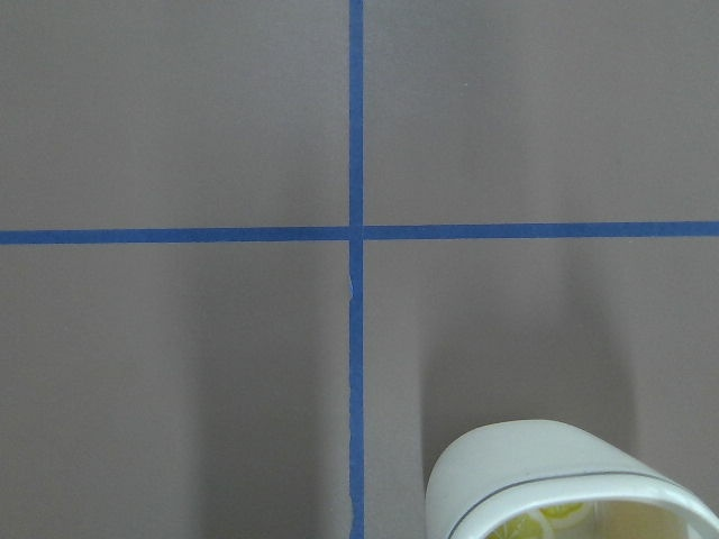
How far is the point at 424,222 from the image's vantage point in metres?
0.364

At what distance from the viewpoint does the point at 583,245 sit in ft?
1.173

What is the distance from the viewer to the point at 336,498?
358 millimetres

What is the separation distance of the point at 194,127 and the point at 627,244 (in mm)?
315

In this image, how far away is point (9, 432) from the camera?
1.221 ft

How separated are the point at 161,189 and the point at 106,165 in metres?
0.045

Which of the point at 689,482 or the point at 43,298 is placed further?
the point at 43,298

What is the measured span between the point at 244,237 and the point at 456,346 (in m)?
0.168

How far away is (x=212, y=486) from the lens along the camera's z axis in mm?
363

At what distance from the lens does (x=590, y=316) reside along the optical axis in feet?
1.166

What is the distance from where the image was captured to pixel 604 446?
0.281 meters

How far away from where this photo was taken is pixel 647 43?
0.361 m

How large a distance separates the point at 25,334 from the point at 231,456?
0.573ft

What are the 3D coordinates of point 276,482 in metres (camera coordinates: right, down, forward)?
(-0.058, 0.149, 0.361)

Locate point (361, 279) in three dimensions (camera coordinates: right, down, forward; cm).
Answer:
(0.0, 0.8, 36.4)

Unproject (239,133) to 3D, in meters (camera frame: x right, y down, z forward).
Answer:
(-0.087, -0.097, 0.373)

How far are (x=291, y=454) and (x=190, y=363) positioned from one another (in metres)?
0.096

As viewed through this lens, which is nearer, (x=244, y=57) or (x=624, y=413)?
(x=624, y=413)

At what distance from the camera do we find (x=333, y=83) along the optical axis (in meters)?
0.371

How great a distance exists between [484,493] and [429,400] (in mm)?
123
